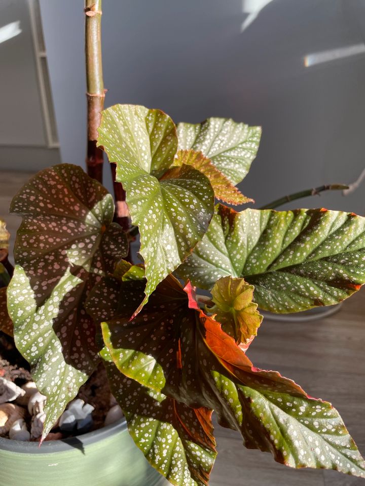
How far into the scene is the green leaf with white spots at (60,277), counting from the camera in cm? Format: JSON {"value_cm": 41.8}
From this vantage point, how far off is the decorative pebble at (76,416) in cm? Format: JSON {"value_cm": 45.6}
Camera-to-point (121,212) range in cm? Format: JSON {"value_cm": 47.4}
Point (295,402) — depth in cm? Format: JSON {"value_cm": 36.2}
Report the depth value at point (111,288). I need it in cm. Format: JSON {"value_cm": 41.8}
I'm checking: point (287,236) further than 30 centimeters from the camera? Format: JSON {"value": true}
